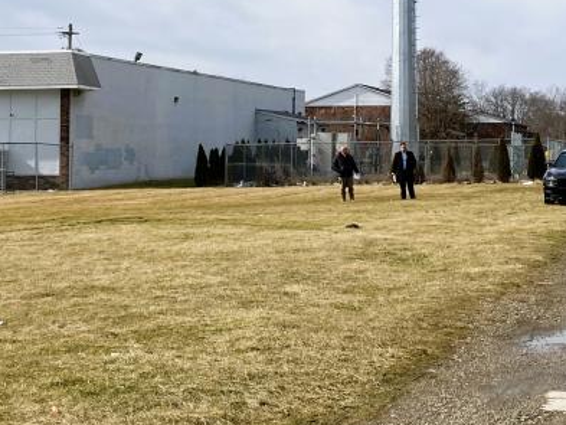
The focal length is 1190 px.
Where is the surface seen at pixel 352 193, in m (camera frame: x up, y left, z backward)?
(0.49, -1.82, -31.20)

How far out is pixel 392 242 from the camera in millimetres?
16815

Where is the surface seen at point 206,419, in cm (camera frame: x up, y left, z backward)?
(-111, 41, -637)

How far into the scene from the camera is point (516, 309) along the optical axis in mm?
10602

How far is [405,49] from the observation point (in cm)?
4474

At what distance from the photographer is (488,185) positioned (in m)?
41.8

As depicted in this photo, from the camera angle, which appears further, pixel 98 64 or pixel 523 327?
pixel 98 64

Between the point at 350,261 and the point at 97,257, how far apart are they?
3378 millimetres

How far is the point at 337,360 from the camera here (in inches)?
315

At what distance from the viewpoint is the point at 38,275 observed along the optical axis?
13.2m

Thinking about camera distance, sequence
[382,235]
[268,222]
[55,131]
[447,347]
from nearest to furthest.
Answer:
[447,347] → [382,235] → [268,222] → [55,131]

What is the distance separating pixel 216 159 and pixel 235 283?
1552 inches

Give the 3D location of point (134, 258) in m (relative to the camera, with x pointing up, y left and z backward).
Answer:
(-0.58, 1.87, -15.07)

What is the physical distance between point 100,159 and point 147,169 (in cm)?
433

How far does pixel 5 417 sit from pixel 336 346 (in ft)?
9.29

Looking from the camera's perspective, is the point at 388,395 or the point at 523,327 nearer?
the point at 388,395

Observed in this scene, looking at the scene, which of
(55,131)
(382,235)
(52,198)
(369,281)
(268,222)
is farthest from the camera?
(55,131)

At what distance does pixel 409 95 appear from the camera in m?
45.2

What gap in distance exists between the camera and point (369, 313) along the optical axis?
10.1 meters

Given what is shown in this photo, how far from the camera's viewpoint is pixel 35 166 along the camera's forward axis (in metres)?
47.7

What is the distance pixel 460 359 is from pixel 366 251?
7254 millimetres

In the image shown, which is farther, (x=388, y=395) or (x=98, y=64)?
(x=98, y=64)

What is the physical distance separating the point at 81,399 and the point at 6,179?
4229cm
